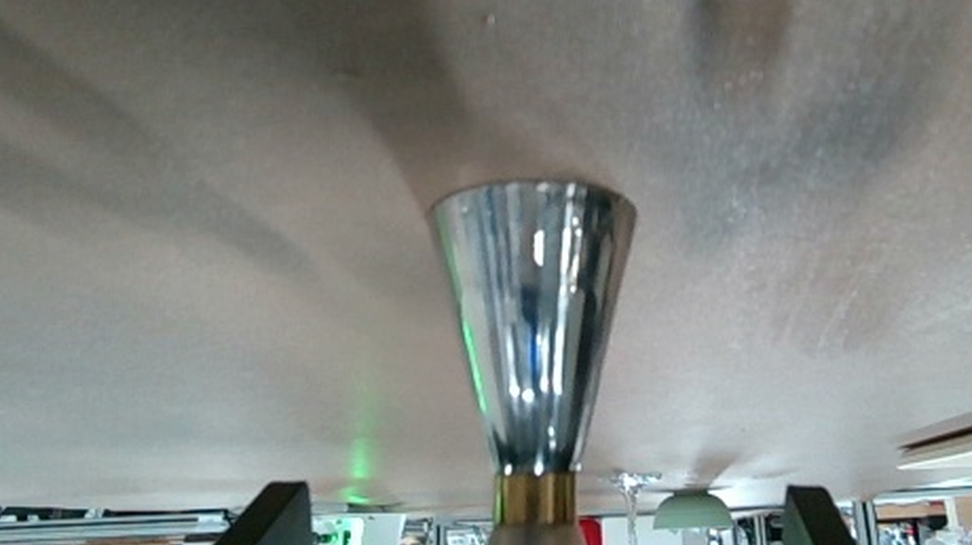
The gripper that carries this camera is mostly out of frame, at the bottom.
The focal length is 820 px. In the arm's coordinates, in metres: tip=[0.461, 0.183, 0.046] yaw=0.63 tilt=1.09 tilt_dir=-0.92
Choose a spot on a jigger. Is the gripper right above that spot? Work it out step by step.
Jigger: pixel (533, 250)
Going straight down, the gripper lands at: (536, 268)
Gap right in the image ≈ 0.002 m
Gap up in the image ≈ 0.040 m
Image right, in the arm's axes = (cos(yaw), sin(yaw)) = (cos(0.63), sin(0.63)) = (0.808, 0.589)
Image up, in the arm's axes = (-sin(yaw), cos(yaw)) = (-0.589, 0.808)
Move = gap right * image right + gap up * image up = 0.002 * (0.808, 0.589) + 0.040 * (-0.589, 0.808) = (-0.022, 0.033) m
Goal = tip + move = (0.461, 0.183) + (-0.022, 0.033) = (0.439, 0.216) m
Distance to move = sqrt((-0.022)^2 + 0.033^2) = 0.040 m
Lined up (within 0.02 m)? 0.040 >= 0.02, so no
